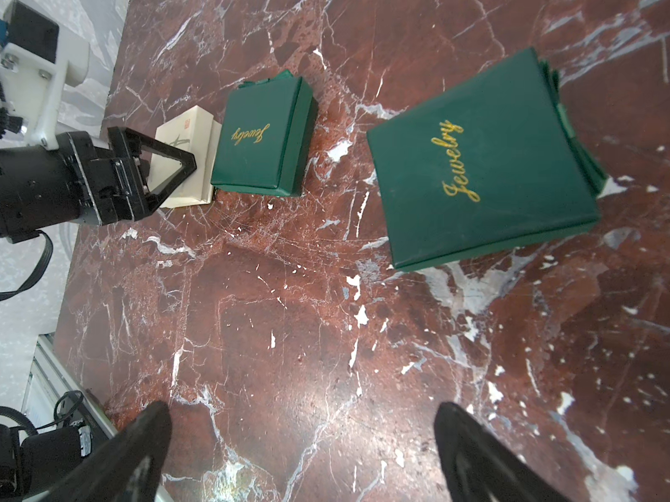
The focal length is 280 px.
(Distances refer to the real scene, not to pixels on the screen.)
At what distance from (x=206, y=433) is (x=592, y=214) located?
12.41 inches

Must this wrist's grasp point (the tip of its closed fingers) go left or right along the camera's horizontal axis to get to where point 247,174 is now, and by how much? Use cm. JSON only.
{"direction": "left", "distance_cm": 6.3}

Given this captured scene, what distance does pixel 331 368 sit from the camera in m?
0.209

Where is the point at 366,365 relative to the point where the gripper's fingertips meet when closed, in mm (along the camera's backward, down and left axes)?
(-104, 22, -32)

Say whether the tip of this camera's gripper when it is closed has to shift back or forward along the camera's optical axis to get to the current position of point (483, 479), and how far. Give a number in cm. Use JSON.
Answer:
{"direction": "back", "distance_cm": 1.7}

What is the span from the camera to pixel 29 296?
492mm

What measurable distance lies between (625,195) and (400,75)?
147mm

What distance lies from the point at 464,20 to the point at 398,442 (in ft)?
0.855

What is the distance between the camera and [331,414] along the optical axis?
0.204 metres

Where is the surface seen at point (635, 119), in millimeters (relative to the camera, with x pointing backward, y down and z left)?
(-157, -60, -144)

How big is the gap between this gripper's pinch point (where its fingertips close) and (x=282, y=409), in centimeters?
14.9

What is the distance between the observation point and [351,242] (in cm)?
21.7

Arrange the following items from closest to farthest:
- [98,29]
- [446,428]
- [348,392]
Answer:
[446,428] → [348,392] → [98,29]

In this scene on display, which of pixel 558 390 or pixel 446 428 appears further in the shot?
pixel 558 390

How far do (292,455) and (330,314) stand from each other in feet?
0.344

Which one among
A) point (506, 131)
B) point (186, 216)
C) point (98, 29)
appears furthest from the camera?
point (98, 29)

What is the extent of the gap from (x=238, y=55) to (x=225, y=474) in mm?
405

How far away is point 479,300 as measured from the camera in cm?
17.4

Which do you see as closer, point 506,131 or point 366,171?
point 506,131

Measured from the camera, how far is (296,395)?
21.9 centimetres

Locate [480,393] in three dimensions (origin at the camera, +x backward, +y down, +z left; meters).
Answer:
(-0.167, 0.074, -0.079)

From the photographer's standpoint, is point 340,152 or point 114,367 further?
point 114,367

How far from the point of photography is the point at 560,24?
0.177m

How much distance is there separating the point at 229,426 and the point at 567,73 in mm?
334

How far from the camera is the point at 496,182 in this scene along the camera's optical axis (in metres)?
0.145

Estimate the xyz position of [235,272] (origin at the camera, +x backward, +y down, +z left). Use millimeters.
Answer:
(-270, 20, 100)

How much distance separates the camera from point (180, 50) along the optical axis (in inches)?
15.21
